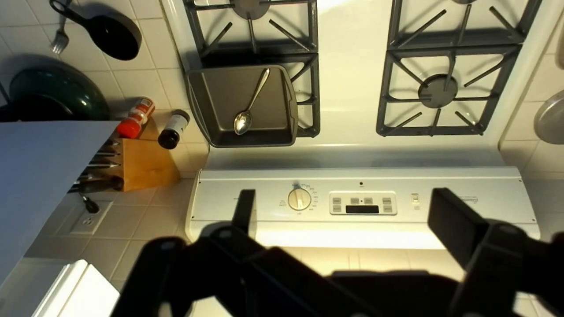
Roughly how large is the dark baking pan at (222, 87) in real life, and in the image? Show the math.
Physical span ≈ 24.0 cm
Edges: (192, 108), (296, 104)
Span in the image = sqrt((296 - 192)^2 + (108 - 104)^2) = 104 px
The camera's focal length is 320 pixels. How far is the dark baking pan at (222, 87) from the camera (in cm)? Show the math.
Distance = focal length * physical span / span in the image = 320 * 24.0 / 104 = 73.8 cm
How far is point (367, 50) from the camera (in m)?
0.687
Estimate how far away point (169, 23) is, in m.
0.674
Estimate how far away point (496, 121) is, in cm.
77.7
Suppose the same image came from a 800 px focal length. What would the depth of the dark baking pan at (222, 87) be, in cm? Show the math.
Distance = focal length * physical span / span in the image = 800 * 24.0 / 104 = 184.6 cm
